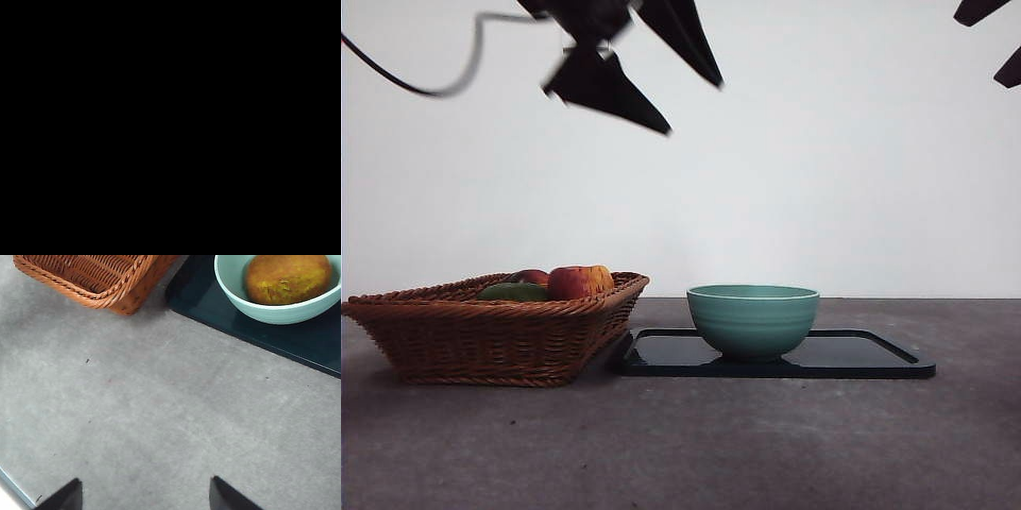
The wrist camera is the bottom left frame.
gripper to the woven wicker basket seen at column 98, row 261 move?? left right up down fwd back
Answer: The fingertips will meet the woven wicker basket seen at column 98, row 261 after a gripper-frame move of 57 mm left, 75 mm up and 385 mm forward.
